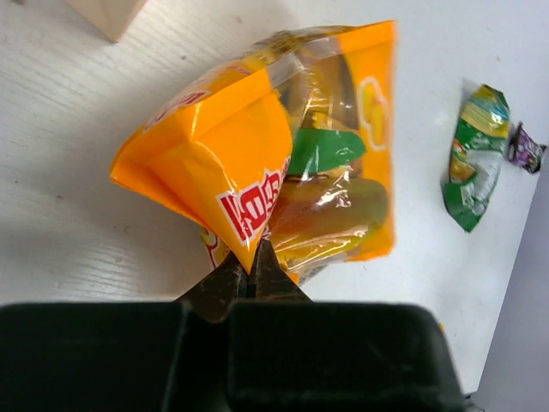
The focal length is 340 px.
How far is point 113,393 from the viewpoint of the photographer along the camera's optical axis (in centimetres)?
2.9

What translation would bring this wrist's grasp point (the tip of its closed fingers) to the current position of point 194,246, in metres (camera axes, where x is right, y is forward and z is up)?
(-0.038, 0.049, -0.005)

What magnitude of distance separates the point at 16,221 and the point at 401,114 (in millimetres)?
305

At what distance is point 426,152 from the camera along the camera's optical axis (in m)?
0.361

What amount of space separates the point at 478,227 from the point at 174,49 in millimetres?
511

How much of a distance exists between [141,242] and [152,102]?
0.072m

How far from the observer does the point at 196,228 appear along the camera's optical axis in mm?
197

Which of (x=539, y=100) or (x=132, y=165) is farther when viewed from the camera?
(x=539, y=100)

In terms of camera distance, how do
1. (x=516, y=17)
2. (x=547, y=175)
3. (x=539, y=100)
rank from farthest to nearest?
1. (x=547, y=175)
2. (x=539, y=100)
3. (x=516, y=17)

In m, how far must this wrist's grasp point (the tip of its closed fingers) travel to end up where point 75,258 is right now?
0.086

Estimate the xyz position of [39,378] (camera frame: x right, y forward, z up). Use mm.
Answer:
(-21, 30, -15)

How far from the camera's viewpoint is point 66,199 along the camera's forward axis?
5.95 inches

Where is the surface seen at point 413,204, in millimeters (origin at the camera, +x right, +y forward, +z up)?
(158, 363, 5)

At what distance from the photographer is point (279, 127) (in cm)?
11.5

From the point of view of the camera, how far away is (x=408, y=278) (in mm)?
386

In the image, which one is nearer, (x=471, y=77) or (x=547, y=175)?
(x=471, y=77)

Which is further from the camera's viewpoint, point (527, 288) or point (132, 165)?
point (527, 288)

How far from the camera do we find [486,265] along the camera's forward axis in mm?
572

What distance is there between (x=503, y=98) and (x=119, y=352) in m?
0.492

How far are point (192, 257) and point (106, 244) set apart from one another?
0.049m

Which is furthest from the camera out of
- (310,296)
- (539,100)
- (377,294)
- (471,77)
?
(539,100)

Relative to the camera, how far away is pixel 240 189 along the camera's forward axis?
10.1cm

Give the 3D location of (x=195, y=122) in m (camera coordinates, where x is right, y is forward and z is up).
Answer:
(-0.020, 0.091, 0.024)

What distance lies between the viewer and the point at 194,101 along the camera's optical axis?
0.093 metres

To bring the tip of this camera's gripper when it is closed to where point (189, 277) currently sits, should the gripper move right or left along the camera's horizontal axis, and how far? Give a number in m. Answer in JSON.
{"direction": "left", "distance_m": 0.041}

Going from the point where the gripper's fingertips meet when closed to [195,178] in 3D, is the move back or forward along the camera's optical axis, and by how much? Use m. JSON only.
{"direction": "back", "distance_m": 0.054}
